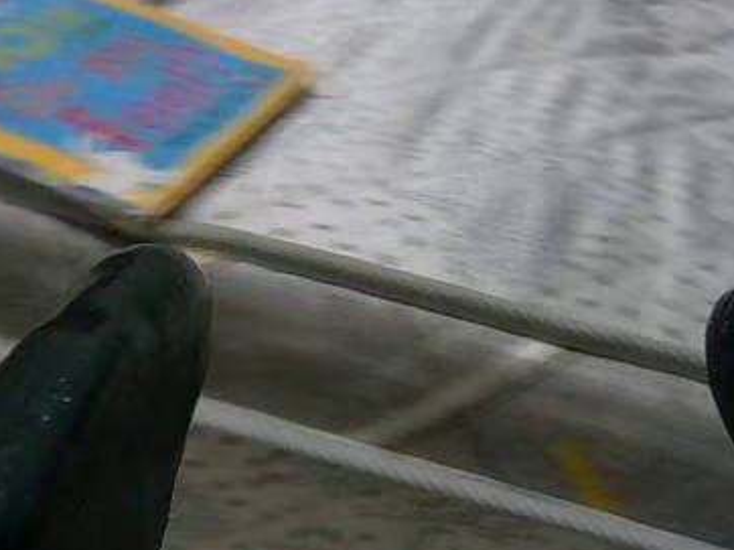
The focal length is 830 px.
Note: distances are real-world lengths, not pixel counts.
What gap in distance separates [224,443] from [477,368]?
0.368 ft

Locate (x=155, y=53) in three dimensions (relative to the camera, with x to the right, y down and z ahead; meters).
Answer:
(-0.110, -0.116, 0.437)

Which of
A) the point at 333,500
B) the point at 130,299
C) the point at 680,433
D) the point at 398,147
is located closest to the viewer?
the point at 130,299

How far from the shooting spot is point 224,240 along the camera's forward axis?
34.2 centimetres

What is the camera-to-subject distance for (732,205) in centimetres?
40.9

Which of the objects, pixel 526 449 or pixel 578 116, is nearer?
pixel 526 449

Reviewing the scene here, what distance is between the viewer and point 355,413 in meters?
0.34

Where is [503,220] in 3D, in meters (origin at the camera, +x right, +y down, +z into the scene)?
(0.063, -0.025, 0.378)

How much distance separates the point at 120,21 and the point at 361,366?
25.3cm

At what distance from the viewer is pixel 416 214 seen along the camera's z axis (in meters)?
0.38

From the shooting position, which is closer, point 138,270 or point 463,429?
point 138,270

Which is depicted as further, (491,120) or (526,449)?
(491,120)

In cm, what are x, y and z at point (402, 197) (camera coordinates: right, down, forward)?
(1.7, -3.6, 38.5)

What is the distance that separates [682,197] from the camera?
411mm

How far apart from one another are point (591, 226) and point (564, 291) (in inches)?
2.16

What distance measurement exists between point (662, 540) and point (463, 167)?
196 mm

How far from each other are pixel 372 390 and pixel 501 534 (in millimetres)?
82

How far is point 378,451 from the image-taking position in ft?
1.10

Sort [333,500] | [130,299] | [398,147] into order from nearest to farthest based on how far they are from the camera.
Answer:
1. [130,299]
2. [333,500]
3. [398,147]

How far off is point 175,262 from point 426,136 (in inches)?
13.74

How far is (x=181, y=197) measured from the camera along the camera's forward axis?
35.5 centimetres

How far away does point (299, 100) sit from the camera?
0.45m

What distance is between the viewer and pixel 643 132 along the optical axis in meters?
0.47
